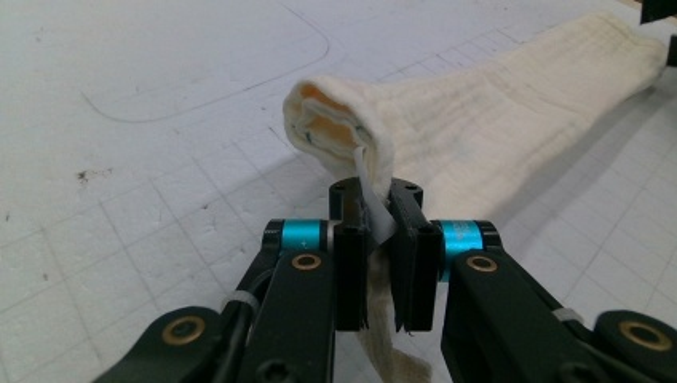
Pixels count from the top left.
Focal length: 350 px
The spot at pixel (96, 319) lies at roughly eleven centimetres from the camera.
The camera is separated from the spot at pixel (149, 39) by twenty-one centimetres.
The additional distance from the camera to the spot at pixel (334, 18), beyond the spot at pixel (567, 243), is ten centimetres.
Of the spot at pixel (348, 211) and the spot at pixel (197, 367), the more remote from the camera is the spot at pixel (348, 211).
